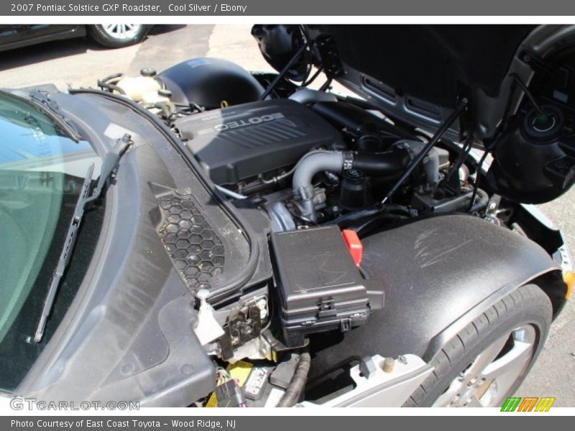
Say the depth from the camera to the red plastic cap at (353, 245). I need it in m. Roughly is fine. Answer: Roughly 1.6 m
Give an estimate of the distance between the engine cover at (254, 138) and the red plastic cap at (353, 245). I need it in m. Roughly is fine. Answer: Roughly 0.5 m
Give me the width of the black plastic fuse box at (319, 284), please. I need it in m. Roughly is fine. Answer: Roughly 0.2 m
